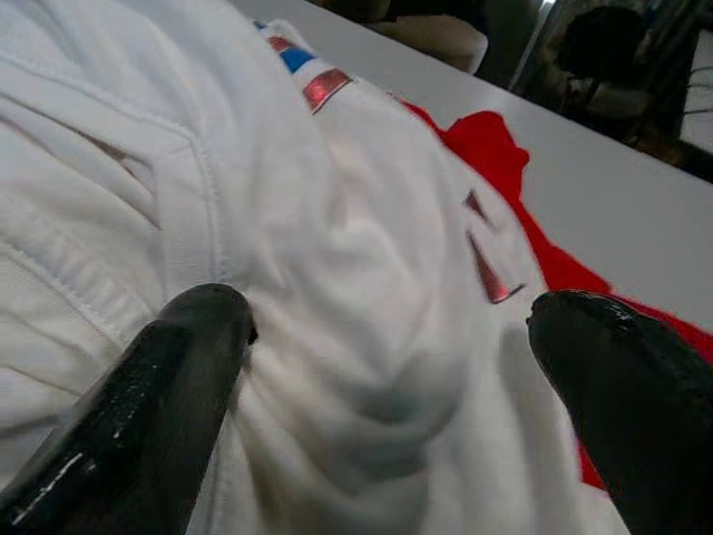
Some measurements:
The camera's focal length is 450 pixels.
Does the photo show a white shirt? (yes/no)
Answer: Yes.
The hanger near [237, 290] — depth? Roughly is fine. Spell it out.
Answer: Can't see any hanger.
